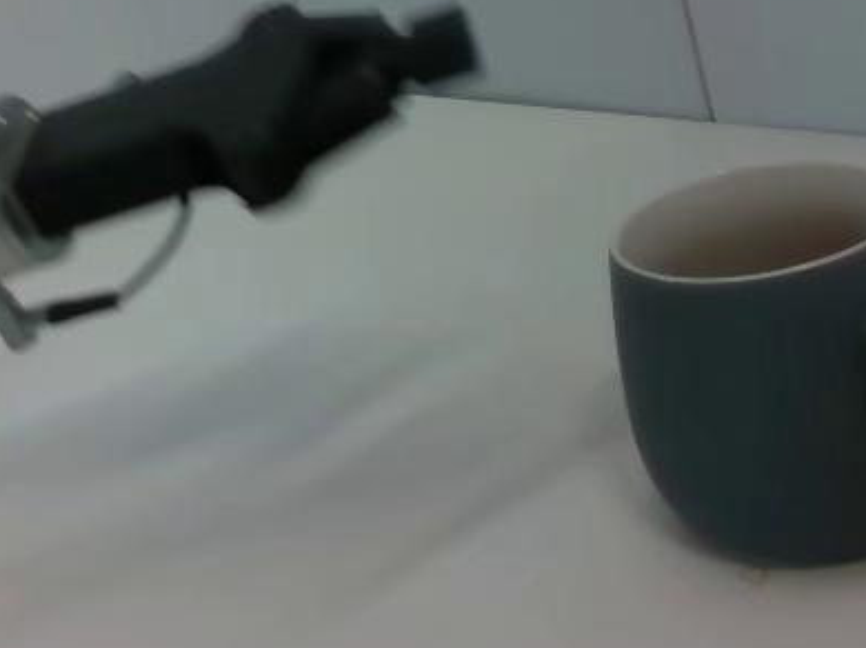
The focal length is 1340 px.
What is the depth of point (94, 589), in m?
0.464
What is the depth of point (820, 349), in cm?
34.0
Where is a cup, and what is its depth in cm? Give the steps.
Pixel: (800, 365)
Endpoints: (793, 163), (840, 562)
Apparent span = sqrt((840 - 793)^2 + (562 - 163)^2) = 402 px
Real span ≈ 11.2 cm
Distance from the camera = focal length * real span / apparent span = 1340 * 11.2 / 402 = 37.3 cm
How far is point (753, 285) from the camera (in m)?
0.341
